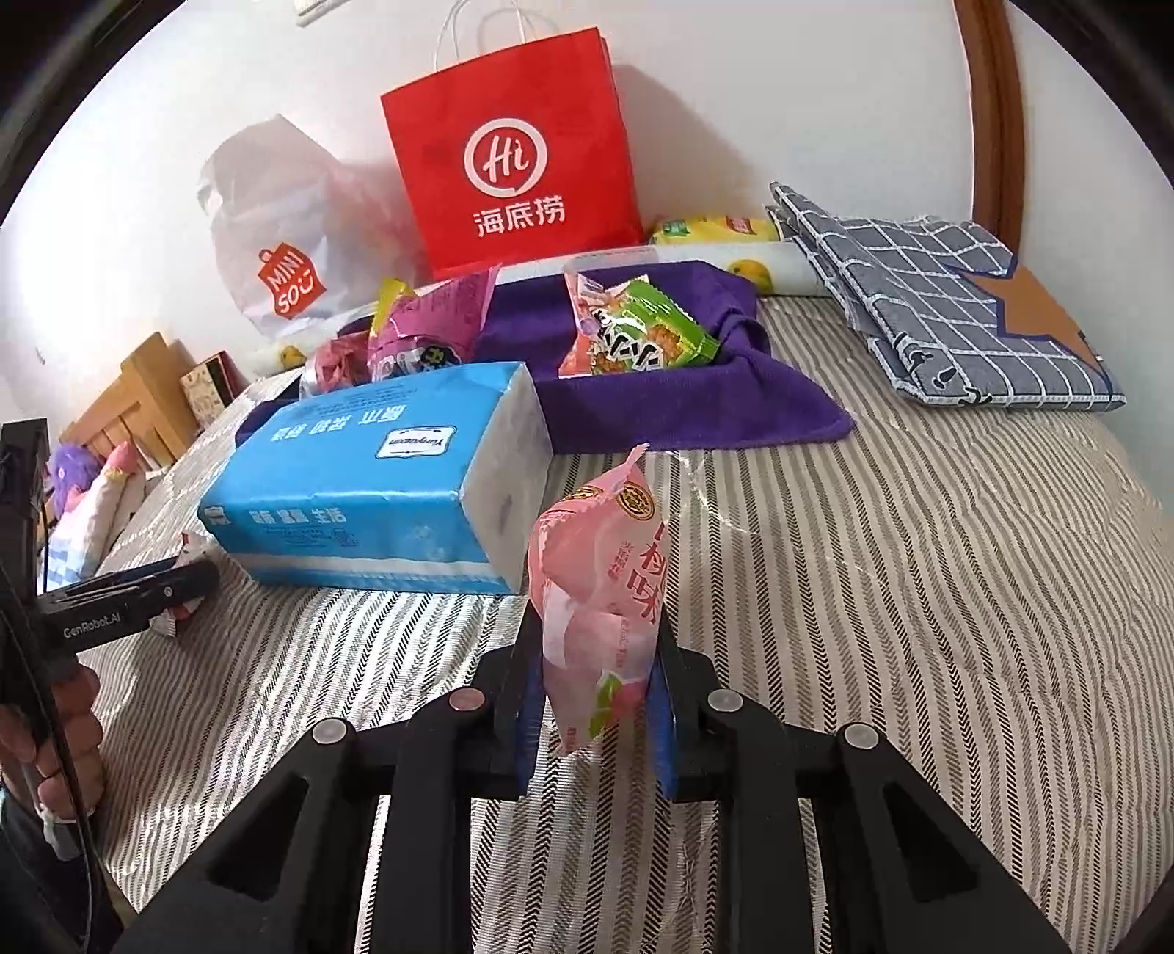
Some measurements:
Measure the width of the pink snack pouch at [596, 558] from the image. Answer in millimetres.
30 mm
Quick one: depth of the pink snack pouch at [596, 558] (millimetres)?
99 mm
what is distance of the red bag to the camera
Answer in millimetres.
317 mm
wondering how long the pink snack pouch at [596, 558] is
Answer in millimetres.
55 mm
